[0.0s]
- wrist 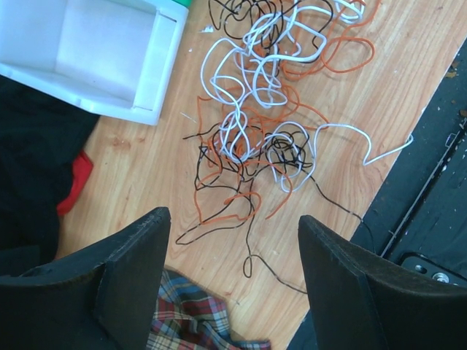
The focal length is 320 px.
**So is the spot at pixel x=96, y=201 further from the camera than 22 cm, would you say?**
Yes.

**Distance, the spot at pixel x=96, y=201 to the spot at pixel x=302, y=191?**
Roughly 26.0 cm in a straight line.

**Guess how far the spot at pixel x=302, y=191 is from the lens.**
Around 32.7 cm.

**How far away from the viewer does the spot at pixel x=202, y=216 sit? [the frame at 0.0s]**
36.5 cm.

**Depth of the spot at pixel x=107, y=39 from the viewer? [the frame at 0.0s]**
Approximately 36.5 cm.

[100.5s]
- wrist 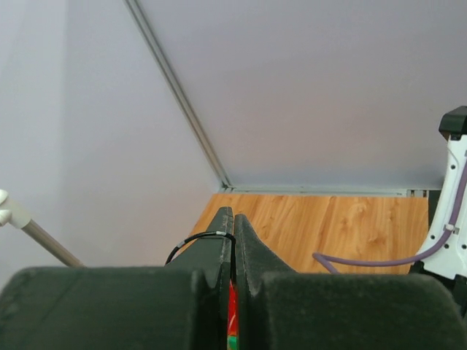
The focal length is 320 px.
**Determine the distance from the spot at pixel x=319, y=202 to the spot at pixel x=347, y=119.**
That's roughly 26.5 cm.

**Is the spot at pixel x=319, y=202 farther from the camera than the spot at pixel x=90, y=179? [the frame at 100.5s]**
Yes.

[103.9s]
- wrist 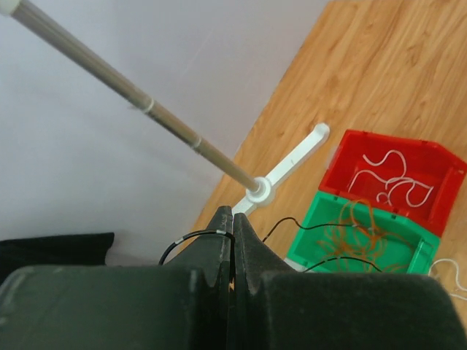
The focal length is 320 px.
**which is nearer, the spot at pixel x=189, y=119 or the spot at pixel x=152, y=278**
The closer one is the spot at pixel x=152, y=278.

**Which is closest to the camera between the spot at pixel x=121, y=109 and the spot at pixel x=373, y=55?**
The spot at pixel x=121, y=109 is in front.

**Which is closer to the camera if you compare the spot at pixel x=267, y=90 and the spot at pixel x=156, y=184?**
The spot at pixel x=156, y=184 is nearer.

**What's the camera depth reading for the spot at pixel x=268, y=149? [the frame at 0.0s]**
I'd estimate 33.0 cm.

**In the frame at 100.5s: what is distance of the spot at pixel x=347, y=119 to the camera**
I'd say 87.0 cm.

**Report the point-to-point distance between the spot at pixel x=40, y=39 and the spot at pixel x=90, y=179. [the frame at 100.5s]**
About 32.7 cm.

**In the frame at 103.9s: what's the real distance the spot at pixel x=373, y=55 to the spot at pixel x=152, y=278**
Just about 75.4 cm.

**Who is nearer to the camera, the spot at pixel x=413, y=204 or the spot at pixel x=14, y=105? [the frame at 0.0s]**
The spot at pixel x=413, y=204, it seems.

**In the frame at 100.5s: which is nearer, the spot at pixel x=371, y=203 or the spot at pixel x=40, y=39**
The spot at pixel x=40, y=39 is closest.

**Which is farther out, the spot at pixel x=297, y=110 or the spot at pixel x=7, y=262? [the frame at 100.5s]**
It would be the spot at pixel x=297, y=110.

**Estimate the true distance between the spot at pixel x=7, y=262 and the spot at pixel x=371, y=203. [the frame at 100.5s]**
They're about 89.4 cm apart.

